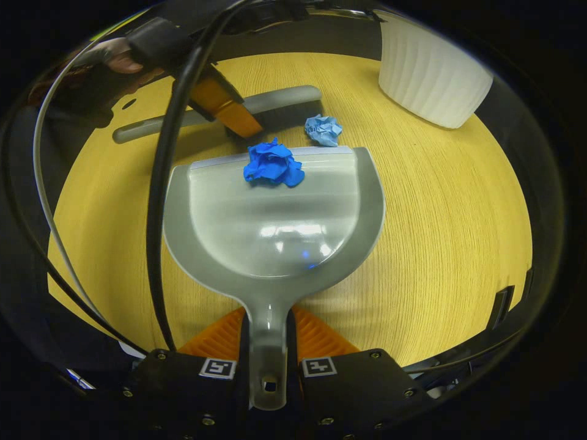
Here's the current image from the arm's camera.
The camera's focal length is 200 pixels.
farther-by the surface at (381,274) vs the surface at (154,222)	10.9 centimeters.
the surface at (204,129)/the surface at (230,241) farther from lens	The surface at (204,129).
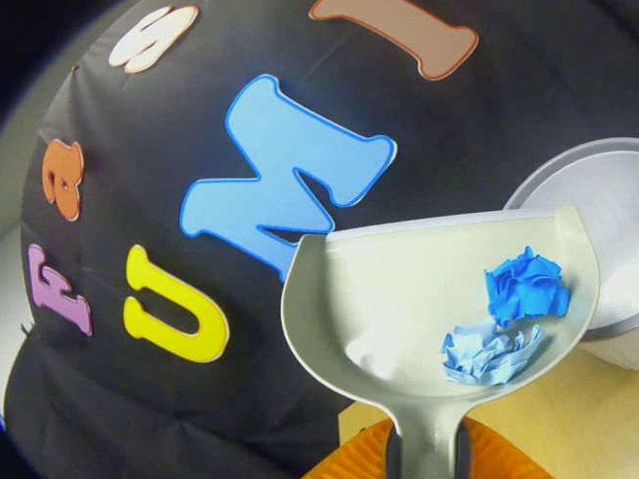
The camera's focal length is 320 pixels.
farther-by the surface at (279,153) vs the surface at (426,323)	33.3 centimeters.
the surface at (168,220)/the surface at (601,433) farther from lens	The surface at (168,220).
